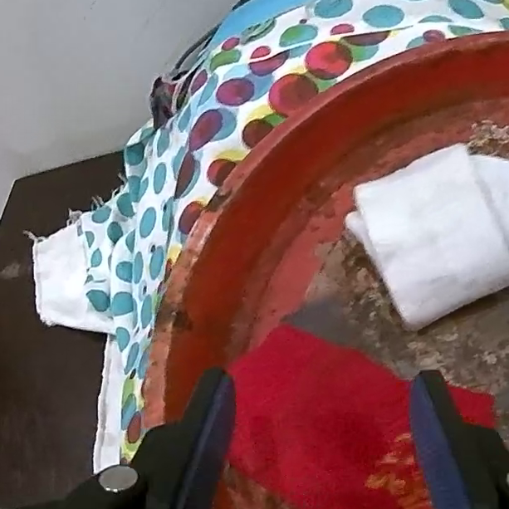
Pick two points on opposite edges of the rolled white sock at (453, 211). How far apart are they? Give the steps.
True span ≈ 6.0 cm
Endpoints: (427, 155), (493, 294)
Apparent span = √((493 - 427)² + (294 - 155)²) = 154 px
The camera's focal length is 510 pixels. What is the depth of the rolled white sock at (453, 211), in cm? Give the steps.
Depth = focal length × true span / apparent span = 510 × 6.0 / 154 = 19.9 cm
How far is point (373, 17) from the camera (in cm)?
28.4
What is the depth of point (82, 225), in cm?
48.8
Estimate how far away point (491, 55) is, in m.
0.238
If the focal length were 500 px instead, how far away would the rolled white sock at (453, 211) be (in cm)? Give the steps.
Depth = focal length × true span / apparent span = 500 × 6.0 / 154 = 19.5 cm
